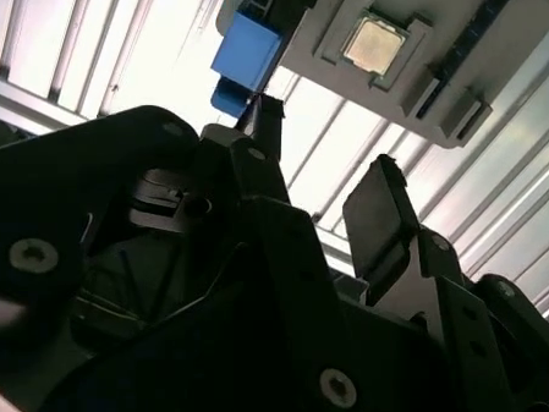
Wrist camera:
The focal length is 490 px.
Weighing the surface at <259, 165> against the surface at <105, 355> for camera distance, the nearer is the surface at <105, 355>.
The vector from the surface at <12, 98> to the surface at <473, 207> has a length of 395mm.
The surface at <292, 113> is at a depth of 379mm.
The z-distance from the camera to the surface at <59, 169> is 86mm.
Out of the surface at <12, 98> and the surface at <217, 203>, the one further from the camera is the surface at <12, 98>.
